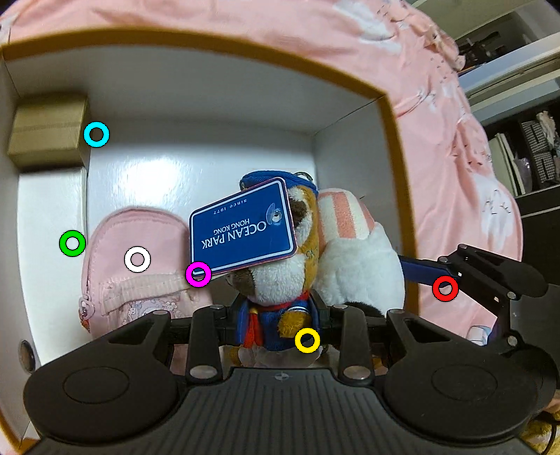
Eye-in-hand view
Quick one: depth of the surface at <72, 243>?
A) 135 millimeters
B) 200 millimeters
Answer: A
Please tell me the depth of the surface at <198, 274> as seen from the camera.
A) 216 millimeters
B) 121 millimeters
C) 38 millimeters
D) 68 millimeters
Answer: B
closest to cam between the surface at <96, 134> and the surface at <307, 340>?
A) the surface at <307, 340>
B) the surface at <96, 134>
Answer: A
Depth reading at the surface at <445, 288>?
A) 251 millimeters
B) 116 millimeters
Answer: A
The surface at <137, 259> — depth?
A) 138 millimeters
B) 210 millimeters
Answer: A
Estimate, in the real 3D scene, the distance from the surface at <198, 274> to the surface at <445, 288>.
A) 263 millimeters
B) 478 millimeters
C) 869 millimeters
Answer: A
